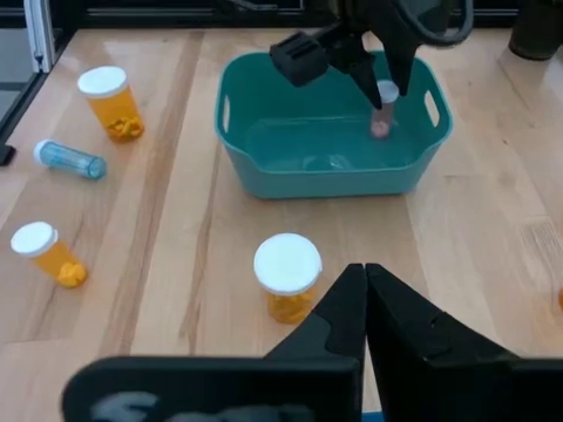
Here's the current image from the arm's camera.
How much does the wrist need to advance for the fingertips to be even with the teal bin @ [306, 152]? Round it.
Something like 31 cm.
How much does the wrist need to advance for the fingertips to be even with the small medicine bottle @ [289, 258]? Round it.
Something like 13 cm.
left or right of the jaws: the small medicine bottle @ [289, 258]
Looks like left.
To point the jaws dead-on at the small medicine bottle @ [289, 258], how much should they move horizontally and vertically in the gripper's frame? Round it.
Go 4 cm to the left and 6 cm down.
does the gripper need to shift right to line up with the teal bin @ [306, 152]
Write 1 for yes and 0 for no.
0
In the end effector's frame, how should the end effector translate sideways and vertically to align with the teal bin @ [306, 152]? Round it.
The sideways and vertical offset from the gripper's axis to the teal bin @ [306, 152] is 3 cm to the left and 3 cm down.
